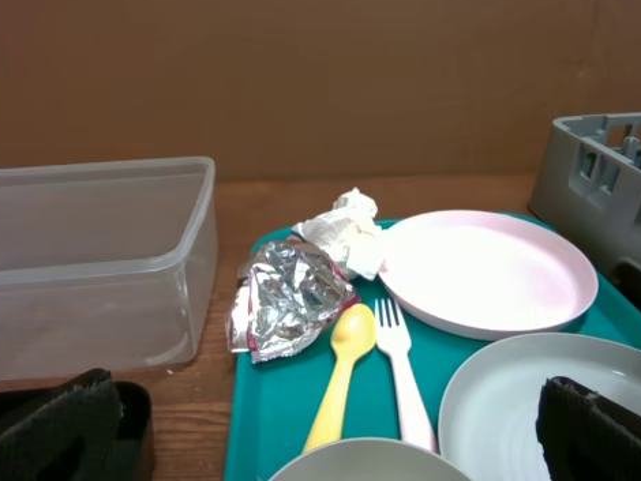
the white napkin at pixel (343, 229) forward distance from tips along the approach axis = 272 millimetres
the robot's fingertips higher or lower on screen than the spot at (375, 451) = Higher
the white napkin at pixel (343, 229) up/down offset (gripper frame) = 89 millimetres down
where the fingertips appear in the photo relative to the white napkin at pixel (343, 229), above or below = Below
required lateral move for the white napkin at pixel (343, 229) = Right
